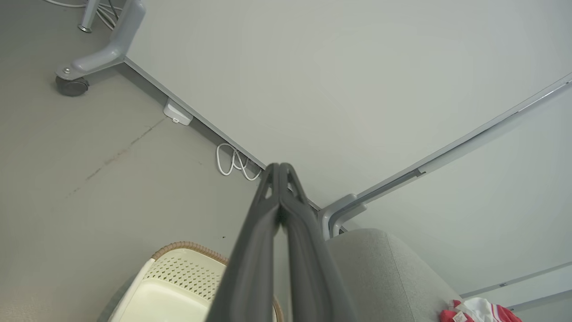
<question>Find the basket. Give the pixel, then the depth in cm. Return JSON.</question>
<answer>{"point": [188, 273], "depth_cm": 43}</answer>
